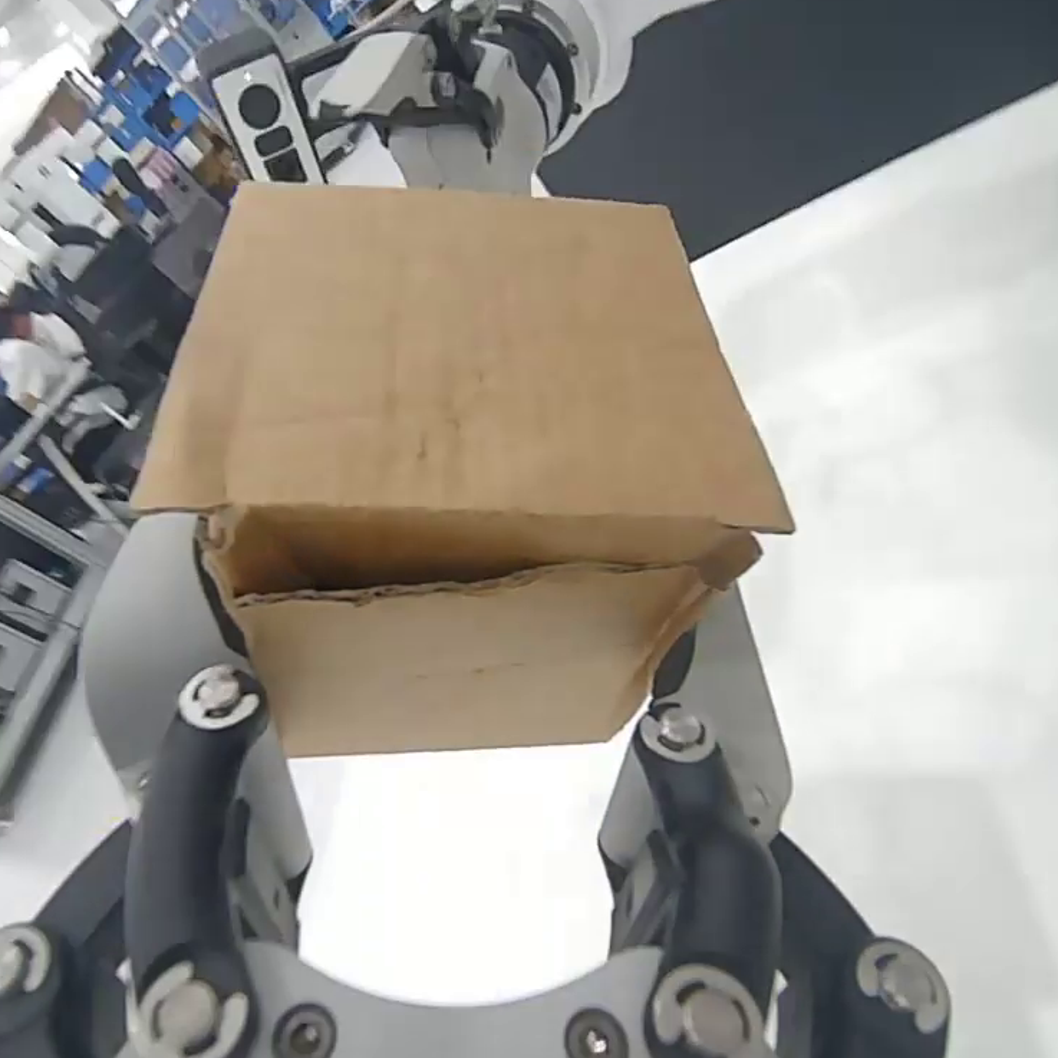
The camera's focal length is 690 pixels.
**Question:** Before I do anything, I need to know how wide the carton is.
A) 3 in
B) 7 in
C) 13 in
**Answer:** A

